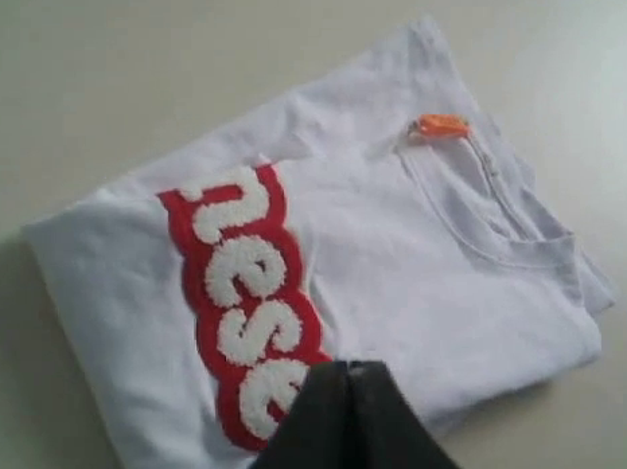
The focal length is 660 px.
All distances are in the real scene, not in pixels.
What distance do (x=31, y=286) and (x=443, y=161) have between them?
26.3cm

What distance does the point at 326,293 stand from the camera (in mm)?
382

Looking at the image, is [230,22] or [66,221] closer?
[66,221]

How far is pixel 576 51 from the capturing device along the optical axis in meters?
0.524

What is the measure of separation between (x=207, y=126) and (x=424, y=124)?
0.141m

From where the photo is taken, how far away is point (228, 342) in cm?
36.1

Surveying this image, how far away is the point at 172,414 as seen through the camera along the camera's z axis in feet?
1.124

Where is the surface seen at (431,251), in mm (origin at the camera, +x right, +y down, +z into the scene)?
(75, 11, 421)

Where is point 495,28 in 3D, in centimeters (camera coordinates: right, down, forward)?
(14.2, -16.0, 51.3)

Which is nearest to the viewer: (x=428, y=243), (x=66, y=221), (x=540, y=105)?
(x=66, y=221)

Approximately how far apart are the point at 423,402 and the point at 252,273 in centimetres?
12.0

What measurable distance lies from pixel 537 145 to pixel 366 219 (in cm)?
16.7

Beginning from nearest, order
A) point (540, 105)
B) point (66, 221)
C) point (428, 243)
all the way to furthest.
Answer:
point (66, 221)
point (428, 243)
point (540, 105)

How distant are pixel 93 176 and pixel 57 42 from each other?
94mm

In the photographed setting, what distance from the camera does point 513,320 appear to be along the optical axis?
1.367ft

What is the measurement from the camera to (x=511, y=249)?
1.447 feet

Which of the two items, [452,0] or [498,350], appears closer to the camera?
[498,350]

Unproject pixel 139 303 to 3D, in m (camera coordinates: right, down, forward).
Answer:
(-0.090, 0.035, 0.346)

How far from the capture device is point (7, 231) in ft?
1.255

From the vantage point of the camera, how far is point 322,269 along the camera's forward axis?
0.384m

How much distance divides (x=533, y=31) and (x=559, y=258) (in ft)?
0.631

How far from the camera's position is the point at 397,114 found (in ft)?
1.469

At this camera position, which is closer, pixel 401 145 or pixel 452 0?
pixel 401 145
